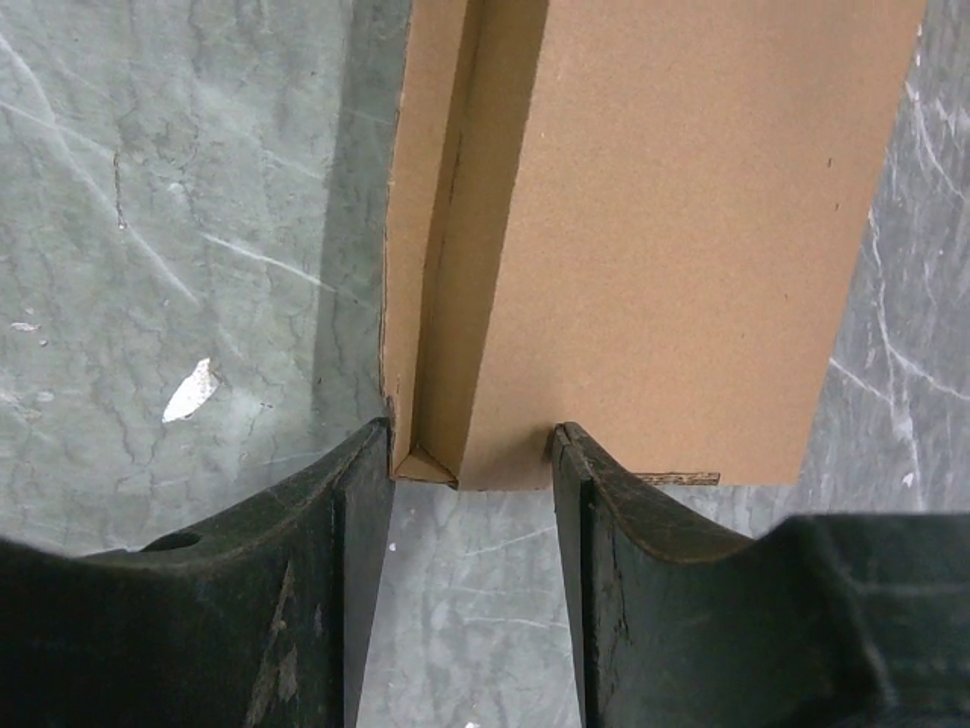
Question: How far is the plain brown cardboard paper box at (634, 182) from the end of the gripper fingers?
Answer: Around 2.8 inches, I'd say.

